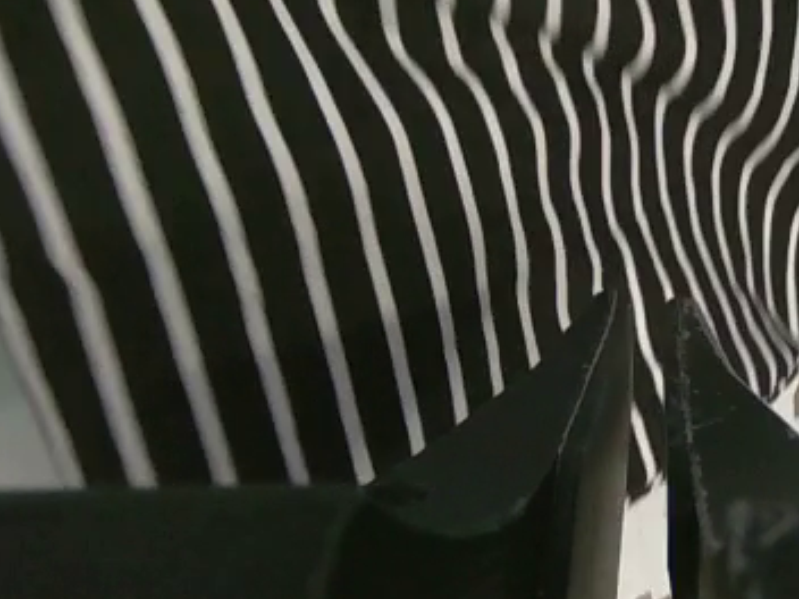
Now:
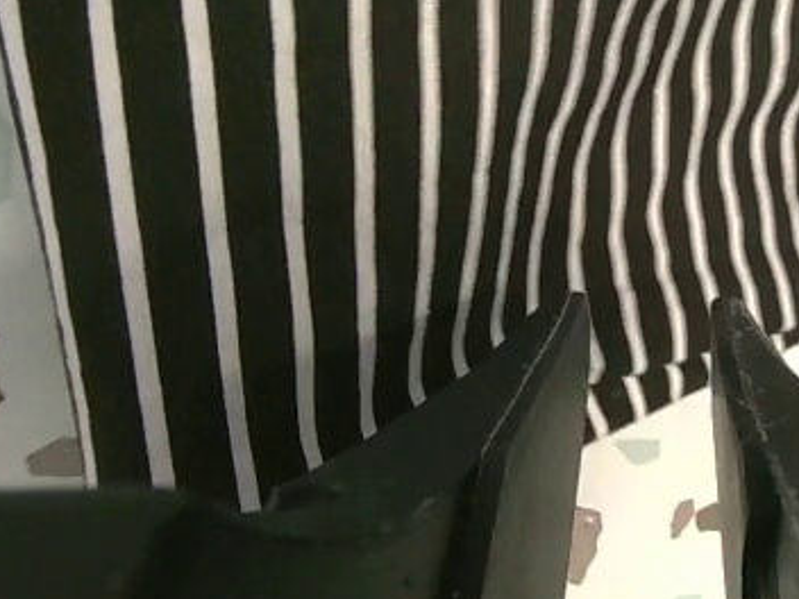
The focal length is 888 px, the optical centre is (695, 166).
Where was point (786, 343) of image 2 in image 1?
hidden
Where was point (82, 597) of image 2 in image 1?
on the gripper
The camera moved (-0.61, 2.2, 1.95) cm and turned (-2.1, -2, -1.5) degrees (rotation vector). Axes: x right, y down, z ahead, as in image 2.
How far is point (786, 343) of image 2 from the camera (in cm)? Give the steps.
Match in image 1: hidden, so can't triangulate
Depth ~ 23.5 cm
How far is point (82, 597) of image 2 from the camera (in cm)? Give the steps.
Match in image 1: it moves with the camera, so can't triangulate
Depth ~ 3.1 cm
